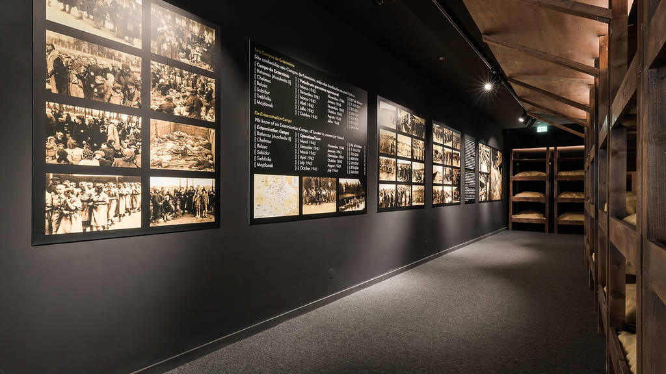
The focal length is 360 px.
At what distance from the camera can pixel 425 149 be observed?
6.09 m

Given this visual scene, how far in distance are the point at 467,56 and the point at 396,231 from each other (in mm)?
2694

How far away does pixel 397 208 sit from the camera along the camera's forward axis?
520 cm

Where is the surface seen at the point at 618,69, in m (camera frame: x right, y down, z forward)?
(1.34, -0.55, 1.69)

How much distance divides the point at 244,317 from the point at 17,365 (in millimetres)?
1448

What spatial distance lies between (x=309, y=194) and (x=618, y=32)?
8.54 feet

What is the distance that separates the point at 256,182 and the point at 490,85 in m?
4.69

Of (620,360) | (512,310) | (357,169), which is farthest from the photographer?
(357,169)

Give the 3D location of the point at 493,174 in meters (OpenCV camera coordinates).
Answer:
(4.44, -0.33, 9.98)

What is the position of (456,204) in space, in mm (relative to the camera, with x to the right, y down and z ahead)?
(2562, 356, 7457)

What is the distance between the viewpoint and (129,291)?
2.22 metres

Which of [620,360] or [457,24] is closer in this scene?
[620,360]

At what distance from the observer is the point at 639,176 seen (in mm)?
998

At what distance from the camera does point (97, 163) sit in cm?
207

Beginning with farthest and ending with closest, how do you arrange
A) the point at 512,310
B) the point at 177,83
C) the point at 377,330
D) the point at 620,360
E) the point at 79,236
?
1. the point at 512,310
2. the point at 377,330
3. the point at 177,83
4. the point at 79,236
5. the point at 620,360

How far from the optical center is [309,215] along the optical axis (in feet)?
11.8

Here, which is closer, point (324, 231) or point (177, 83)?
point (177, 83)

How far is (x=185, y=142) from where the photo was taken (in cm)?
251

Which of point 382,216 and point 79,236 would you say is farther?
point 382,216

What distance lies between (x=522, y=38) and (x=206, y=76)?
2586mm

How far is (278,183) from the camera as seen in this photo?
3264 millimetres

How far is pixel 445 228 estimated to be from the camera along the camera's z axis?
22.7 ft

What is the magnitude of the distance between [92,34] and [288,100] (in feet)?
5.25
